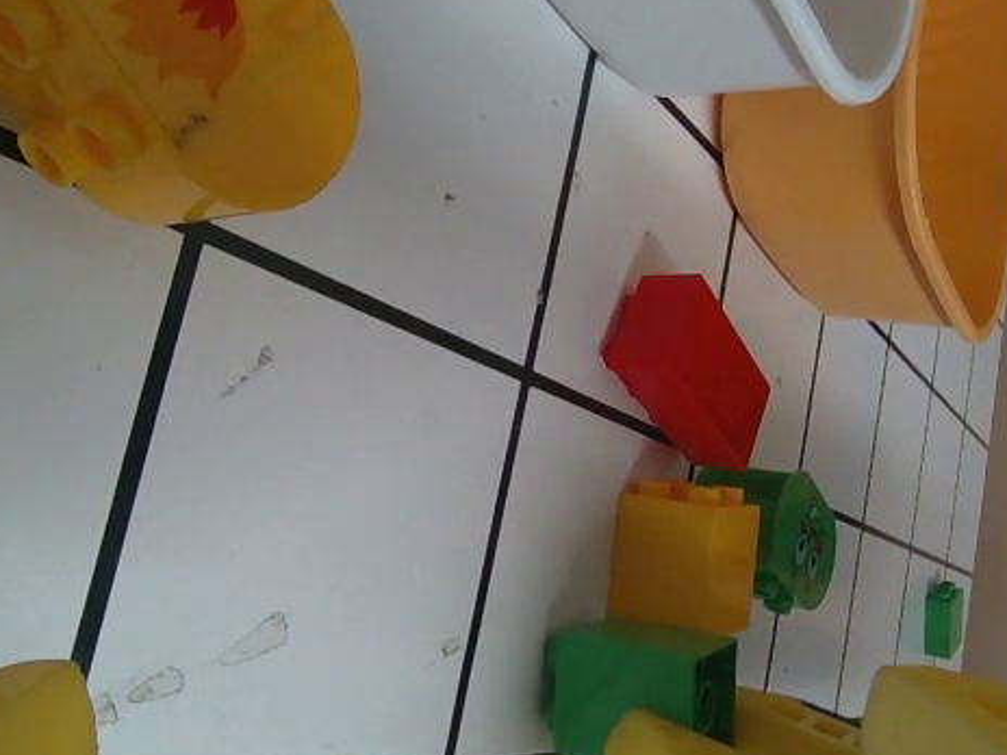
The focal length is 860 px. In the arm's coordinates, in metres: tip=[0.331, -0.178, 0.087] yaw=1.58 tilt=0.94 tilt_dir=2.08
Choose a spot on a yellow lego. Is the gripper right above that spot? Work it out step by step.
Yellow lego: pixel (682, 539)
Going straight down, the gripper lands at: (121, 579)
Gap right in the image ~ 0.156 m
Gap up in the image ~ -0.017 m, ignoring height (the point only appears above the landing spot because of the viewpoint)
Image right, in the arm's axes = (cos(yaw), sin(yaw)) = (cos(1.58), sin(1.58)) = (-0.009, 1.000)
Image up, in the arm's axes = (-sin(yaw), cos(yaw)) = (-1.000, -0.009)
Move = gap right * image right + gap up * image up = 0.156 * (-0.009, 1.000) + (-0.017) * (-1.000, -0.009) = (0.016, 0.156) m
Target = tip + move = (0.331, -0.178) + (0.016, 0.156) = (0.347, -0.022) m
Length of the move = sqrt(0.016**2 + 0.156**2) = 0.157 m
Lined up (within 0.02 m)? 0.157 >= 0.02, so no
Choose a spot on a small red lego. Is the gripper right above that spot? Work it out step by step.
Small red lego: pixel (673, 350)
Going straight down, the gripper lands at: (121, 579)
Gap right in the image ~ 0.146 m
Gap up in the image ~ 0.038 m
Image right, in the arm's axes = (cos(yaw), sin(yaw)) = (cos(1.58), sin(1.58)) = (-0.009, 1.000)
Image up, in the arm's axes = (-sin(yaw), cos(yaw)) = (-1.000, -0.009)
Move = gap right * image right + gap up * image up = 0.146 * (-0.009, 1.000) + 0.038 * (-1.000, -0.009) = (-0.039, 0.146) m
Target = tip + move = (0.331, -0.178) + (-0.039, 0.146) = (0.292, -0.032) m
Length of the move = sqrt((-0.039)**2 + 0.146**2) = 0.151 m
Lined up (within 0.02 m)? 0.151 >= 0.02, so no
